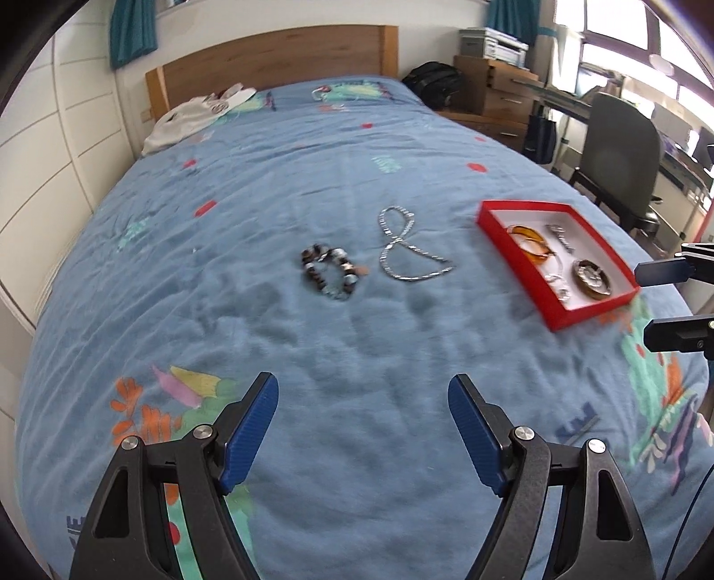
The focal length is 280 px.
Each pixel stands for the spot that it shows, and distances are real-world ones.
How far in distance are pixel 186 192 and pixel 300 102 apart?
86.0cm

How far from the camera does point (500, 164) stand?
53.7 cm

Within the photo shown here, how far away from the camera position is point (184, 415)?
19.7 cm

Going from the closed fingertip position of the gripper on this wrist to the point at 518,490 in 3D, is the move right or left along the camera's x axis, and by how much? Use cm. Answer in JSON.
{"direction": "right", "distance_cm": 3.9}

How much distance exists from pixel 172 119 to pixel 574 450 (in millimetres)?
1628

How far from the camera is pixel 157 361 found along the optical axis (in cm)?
22.6

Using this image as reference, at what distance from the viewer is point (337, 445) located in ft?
0.63

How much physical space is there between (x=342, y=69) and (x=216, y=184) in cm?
139.0

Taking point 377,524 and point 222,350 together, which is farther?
point 222,350

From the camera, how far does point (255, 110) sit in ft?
3.11

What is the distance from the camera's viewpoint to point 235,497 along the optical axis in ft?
0.53

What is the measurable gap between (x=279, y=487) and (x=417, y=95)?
180.9cm

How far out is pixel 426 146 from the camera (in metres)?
0.59

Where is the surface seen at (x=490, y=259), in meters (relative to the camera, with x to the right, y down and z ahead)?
(0.154, -0.054, 0.306)

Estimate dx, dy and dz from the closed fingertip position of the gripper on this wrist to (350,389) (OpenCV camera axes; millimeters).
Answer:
(-11, 37, 92)

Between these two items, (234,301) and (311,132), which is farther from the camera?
(311,132)

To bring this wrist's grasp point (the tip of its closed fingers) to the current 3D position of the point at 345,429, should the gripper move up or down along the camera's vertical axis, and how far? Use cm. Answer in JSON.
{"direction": "down", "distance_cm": 6.5}

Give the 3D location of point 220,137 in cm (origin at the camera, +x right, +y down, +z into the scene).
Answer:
(-50.8, -59.8, 75.3)

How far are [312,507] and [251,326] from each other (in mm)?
177

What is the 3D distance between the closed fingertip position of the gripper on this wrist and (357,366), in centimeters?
10.6

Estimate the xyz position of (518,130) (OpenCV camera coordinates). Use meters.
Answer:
(1.101, -1.230, 1.426)

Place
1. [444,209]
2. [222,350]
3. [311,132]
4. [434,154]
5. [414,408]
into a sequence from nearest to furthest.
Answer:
[414,408] → [222,350] → [444,209] → [434,154] → [311,132]

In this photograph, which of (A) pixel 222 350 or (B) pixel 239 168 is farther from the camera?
(B) pixel 239 168

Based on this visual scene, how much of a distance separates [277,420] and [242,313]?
0.12 meters

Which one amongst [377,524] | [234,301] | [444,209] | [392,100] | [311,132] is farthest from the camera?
[392,100]

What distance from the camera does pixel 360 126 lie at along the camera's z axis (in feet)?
2.31

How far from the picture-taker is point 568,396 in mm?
201
